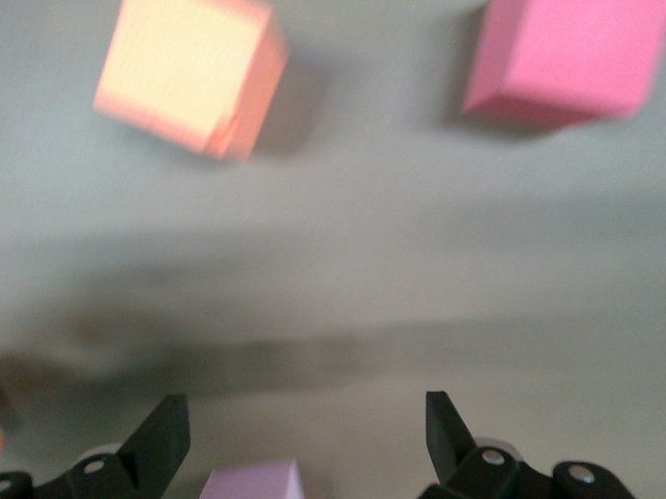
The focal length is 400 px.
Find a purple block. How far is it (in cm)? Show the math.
Location: (255, 481)
Edges: (208, 479), (300, 479)
Span in pixels = 300 - 208 = 92 px
Physical span ≈ 6.3 cm
Depth = focal length × physical span / span in pixels = 400 × 6.3 / 92 = 27.4 cm
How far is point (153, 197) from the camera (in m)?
0.246
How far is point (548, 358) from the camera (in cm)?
25.8
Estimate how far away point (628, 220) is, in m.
0.240
